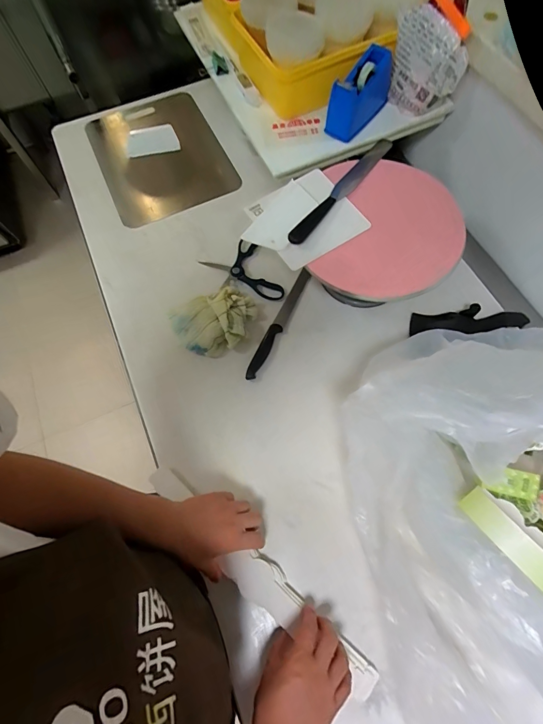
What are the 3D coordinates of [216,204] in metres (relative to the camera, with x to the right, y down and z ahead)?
(-0.127, -0.360, 0.801)

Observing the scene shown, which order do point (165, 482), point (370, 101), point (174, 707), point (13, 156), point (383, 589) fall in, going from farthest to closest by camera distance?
point (13, 156)
point (370, 101)
point (165, 482)
point (383, 589)
point (174, 707)

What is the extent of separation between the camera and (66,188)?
201.3 centimetres

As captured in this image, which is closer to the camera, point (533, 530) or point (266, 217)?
point (533, 530)

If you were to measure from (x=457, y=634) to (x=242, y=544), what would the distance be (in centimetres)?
33.9

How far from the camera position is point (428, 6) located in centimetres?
57.9

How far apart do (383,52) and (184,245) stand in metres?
0.495

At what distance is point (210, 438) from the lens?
61.0 cm

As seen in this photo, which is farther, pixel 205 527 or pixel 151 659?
pixel 205 527

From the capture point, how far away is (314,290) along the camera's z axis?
70.4 centimetres

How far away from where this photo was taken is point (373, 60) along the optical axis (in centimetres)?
60.0

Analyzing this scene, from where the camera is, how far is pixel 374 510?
496 mm

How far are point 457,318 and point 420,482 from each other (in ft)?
1.144

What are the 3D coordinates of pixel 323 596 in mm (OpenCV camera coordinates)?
(78, 356, 531)

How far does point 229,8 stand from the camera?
2.246 feet

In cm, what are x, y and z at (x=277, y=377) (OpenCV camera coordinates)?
(1.0, 2.9, 65.2)

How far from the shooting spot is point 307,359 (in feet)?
2.177

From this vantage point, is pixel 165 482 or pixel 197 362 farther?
pixel 197 362

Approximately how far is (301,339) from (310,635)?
0.456 meters

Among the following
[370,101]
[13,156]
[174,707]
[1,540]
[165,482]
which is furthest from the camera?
[13,156]

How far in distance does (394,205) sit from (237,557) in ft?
2.058

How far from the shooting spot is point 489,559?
0.426 m

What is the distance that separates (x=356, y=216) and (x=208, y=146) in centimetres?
50.4
